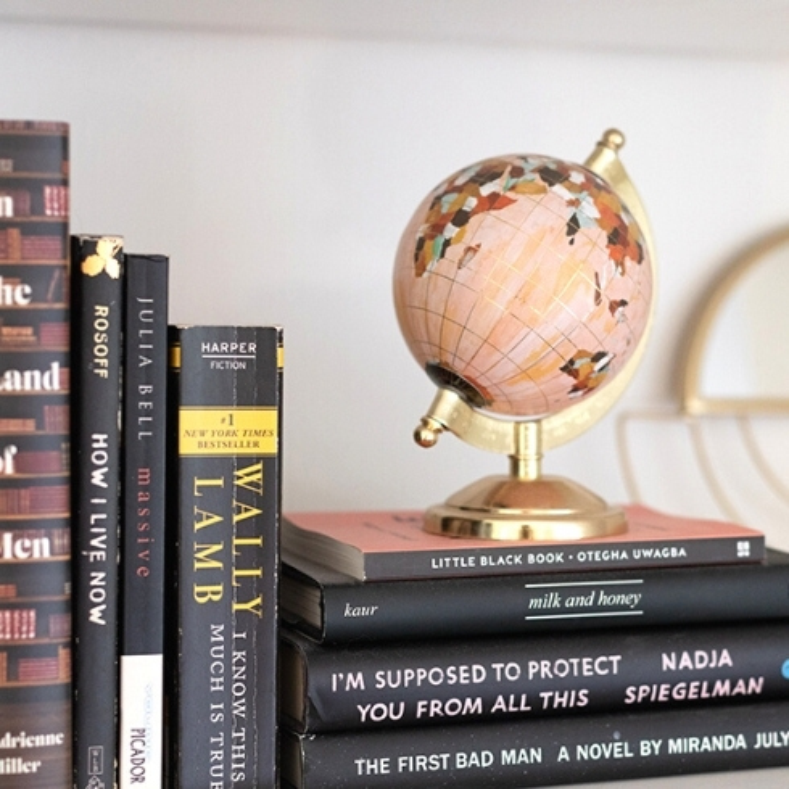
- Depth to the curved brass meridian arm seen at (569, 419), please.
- Roughly 98.9 cm.
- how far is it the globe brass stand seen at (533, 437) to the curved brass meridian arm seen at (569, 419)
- Roughly 3.1 cm.
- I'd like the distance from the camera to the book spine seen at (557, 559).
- Roughly 88.7 cm.
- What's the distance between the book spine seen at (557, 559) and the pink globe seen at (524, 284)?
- Roughly 12.3 cm.
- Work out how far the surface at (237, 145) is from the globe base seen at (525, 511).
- Roughly 28.0 cm.
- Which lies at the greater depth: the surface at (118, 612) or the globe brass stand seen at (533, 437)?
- The globe brass stand seen at (533, 437).
